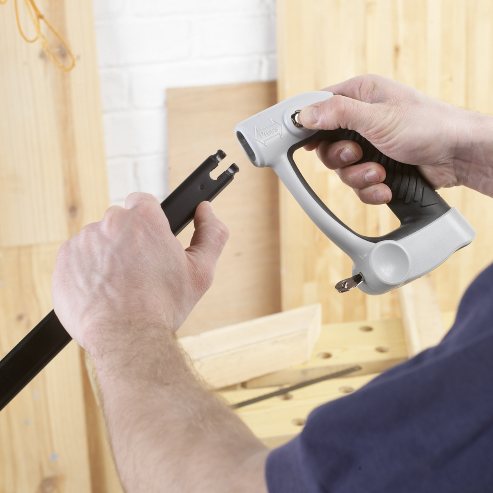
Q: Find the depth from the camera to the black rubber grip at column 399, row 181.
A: It's about 21.3 in away.
